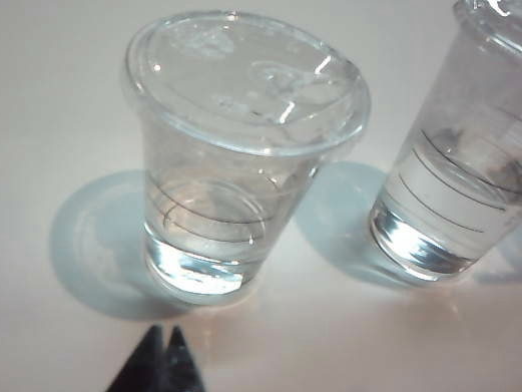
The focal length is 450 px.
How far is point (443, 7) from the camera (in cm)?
60.2
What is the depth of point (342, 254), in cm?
27.6
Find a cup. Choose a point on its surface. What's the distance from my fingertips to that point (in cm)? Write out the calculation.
Where the fingertips would meet: pixel (165, 343), depth ≈ 9.5 cm
Cup: pixel (246, 102), depth ≈ 16.5 cm
Forward = object depth - fingertip depth = 16.5 - 9.5 = 7.0 cm
Right of the fingertips ≈ 2.3 cm
Down from the fingertips ≈ -5.9 cm
Total distance = √(forward² + right² + down²) = √(7.0² + 2.3² + (-5.9)²) = 9.4 cm
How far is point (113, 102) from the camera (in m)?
0.346
